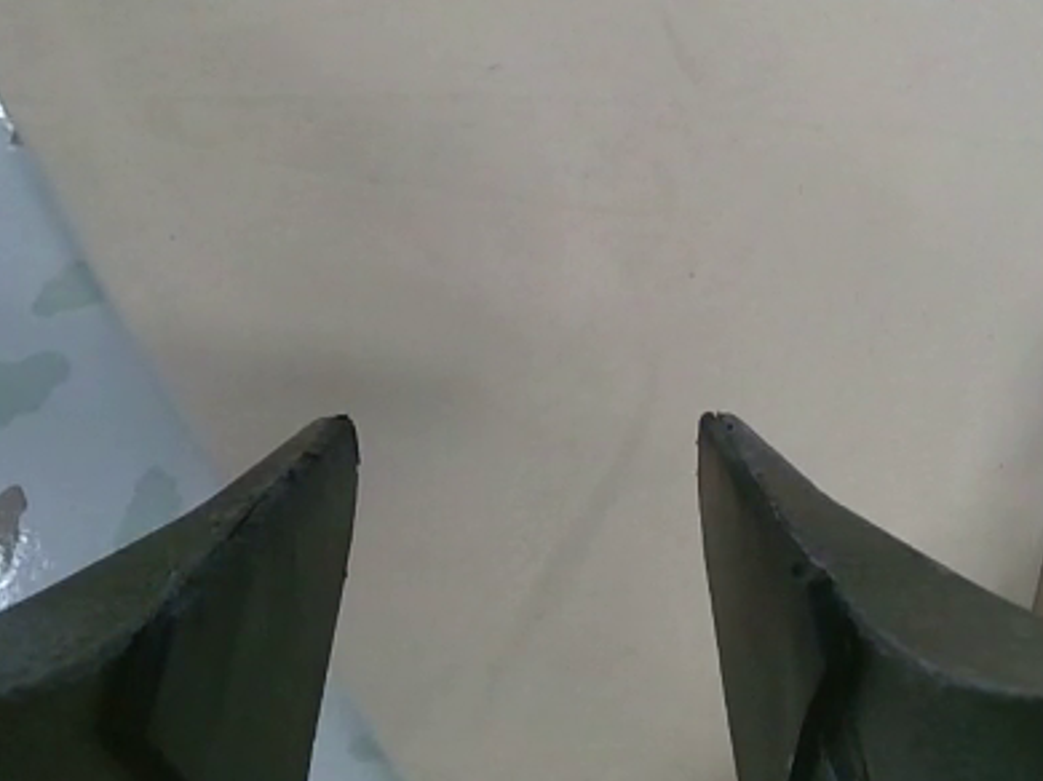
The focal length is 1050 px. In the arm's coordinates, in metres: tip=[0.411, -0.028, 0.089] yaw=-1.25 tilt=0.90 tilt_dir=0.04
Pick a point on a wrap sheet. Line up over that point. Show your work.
Wrap sheet: at (544, 36)
Going straight down, the gripper lands at: (425, 375)
Offset right in the picture ≈ 0.026 m
Offset up in the picture ≈ 0.072 m
Picture right, in the arm's axes = (cos(yaw), sin(yaw)) = (cos(-1.25), sin(-1.25)) = (0.315, -0.949)
Picture up, in the arm's axes = (-sin(yaw), cos(yaw)) = (0.949, 0.315)
Move = offset right · picture right + offset up · picture up = 0.026 · (0.315, -0.949) + 0.072 · (0.949, 0.315) = (0.077, -0.002) m
Goal = tip + move = (0.411, -0.028) + (0.077, -0.002) = (0.488, -0.030) m
Distance to move = √(0.077² + (-0.002)²) = 0.077 m
Lined up to begin with (within 0.02 m)? 0.077 ≥ 0.02, so no
